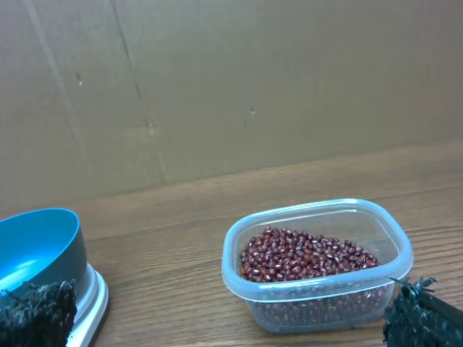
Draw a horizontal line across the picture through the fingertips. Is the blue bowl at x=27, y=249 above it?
Yes.
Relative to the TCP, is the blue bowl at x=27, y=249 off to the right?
No.
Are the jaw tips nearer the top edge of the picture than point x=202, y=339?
Yes.
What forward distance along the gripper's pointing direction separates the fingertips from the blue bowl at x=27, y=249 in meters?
0.249
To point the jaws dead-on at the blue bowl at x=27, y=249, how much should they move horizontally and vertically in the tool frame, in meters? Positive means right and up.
[-0.254, -0.167]
